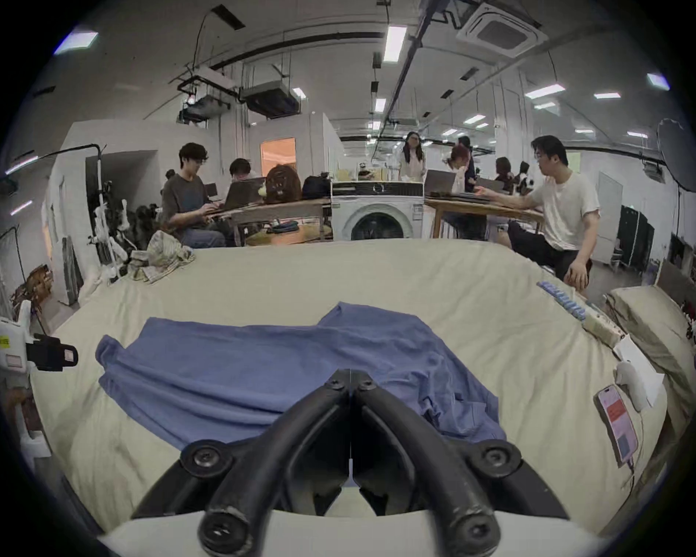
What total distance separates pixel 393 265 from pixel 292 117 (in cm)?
642.7

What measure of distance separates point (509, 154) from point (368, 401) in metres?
6.935

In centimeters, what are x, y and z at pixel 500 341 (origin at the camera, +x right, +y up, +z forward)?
(28.0, -11.4, 30.6)

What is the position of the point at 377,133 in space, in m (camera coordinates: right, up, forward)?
(1.055, 5.221, 6.335)

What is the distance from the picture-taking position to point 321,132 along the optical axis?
5.046 metres

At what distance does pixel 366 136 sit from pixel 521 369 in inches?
317.97

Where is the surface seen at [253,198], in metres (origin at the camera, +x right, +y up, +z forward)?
(-0.752, 0.639, 1.484)

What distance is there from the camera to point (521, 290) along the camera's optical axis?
0.459 metres

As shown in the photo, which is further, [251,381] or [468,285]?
[468,285]

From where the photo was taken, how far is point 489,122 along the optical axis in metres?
4.570

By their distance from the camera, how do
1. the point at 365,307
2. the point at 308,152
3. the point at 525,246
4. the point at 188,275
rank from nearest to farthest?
1. the point at 365,307
2. the point at 188,275
3. the point at 525,246
4. the point at 308,152

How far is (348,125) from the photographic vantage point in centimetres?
611.5

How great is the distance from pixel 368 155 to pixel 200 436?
8.047 meters

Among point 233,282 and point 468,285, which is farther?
point 233,282

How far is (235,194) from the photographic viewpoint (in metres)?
1.308

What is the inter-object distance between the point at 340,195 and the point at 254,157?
5.788 metres

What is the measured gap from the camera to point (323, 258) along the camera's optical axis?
0.742 m

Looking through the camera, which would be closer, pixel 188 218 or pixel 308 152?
pixel 188 218

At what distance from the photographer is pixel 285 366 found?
28.8 cm

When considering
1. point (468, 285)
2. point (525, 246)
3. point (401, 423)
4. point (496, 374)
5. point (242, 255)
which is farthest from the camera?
point (525, 246)

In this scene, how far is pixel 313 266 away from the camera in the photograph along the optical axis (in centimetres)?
67.4

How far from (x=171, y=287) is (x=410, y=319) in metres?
0.739

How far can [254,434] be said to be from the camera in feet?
0.622
